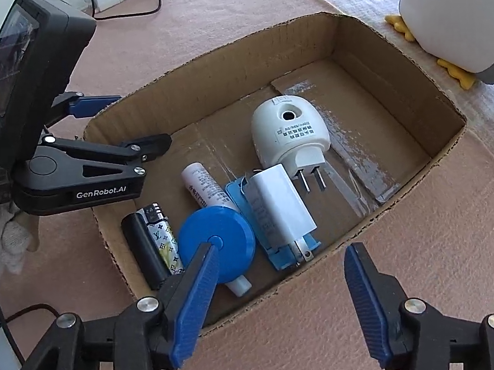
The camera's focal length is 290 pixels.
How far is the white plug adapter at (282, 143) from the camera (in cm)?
20.1
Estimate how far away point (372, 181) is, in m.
0.23
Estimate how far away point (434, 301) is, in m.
0.19
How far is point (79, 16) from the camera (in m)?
0.10
